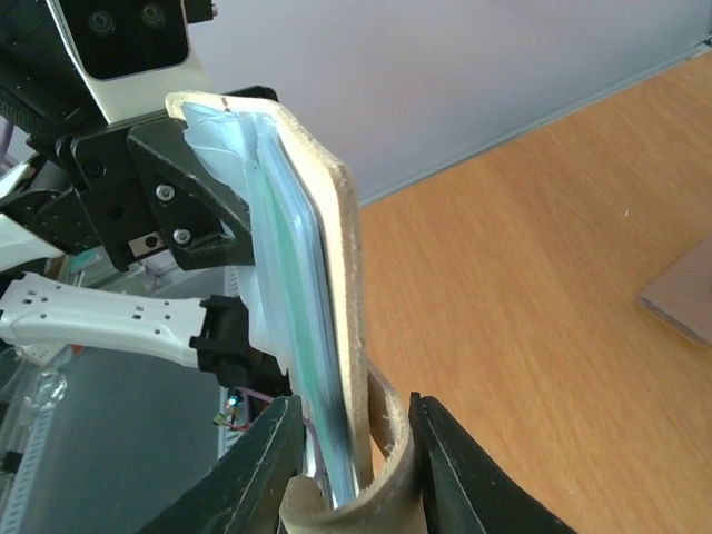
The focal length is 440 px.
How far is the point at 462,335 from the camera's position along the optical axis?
0.505 meters

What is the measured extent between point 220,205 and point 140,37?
7.4cm

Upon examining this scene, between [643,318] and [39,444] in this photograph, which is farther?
[39,444]

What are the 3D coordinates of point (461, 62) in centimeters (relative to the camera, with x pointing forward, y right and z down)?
(62.1, 15.4, -28.7)

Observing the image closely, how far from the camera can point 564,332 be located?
1.506 feet

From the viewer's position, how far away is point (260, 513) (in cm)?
6.5

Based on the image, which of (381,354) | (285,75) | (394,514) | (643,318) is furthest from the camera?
(285,75)

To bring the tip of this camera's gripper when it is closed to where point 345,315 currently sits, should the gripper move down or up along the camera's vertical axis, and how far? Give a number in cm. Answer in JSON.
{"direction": "up", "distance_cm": 2.3}

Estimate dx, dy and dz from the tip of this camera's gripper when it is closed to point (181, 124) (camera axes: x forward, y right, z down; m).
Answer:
(0.075, -0.068, -0.089)

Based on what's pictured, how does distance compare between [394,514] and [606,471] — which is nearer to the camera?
[394,514]

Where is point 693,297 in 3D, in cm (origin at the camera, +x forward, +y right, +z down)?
(41.0, 32.3, 3.2)

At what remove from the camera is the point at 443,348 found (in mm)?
505

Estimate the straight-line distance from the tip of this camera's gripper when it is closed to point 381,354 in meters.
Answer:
0.448

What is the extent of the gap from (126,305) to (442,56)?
51.6 cm

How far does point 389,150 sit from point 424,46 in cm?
16.6

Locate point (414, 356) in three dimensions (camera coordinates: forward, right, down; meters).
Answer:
(0.515, 0.072, 0.109)

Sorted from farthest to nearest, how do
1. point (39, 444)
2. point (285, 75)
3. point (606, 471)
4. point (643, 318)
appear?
point (39, 444)
point (285, 75)
point (643, 318)
point (606, 471)

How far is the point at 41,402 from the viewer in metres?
0.730

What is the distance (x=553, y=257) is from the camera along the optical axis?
51.3 cm

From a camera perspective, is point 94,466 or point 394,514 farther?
point 94,466

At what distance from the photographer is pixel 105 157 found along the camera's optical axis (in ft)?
0.564

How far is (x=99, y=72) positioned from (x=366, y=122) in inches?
21.14

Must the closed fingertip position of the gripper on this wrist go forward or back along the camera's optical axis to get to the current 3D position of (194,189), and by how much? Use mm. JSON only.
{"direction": "forward", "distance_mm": 62}

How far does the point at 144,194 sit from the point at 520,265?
44.8 cm

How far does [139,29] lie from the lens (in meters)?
0.160

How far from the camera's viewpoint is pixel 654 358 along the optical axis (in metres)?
0.409

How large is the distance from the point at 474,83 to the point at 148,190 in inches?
23.26
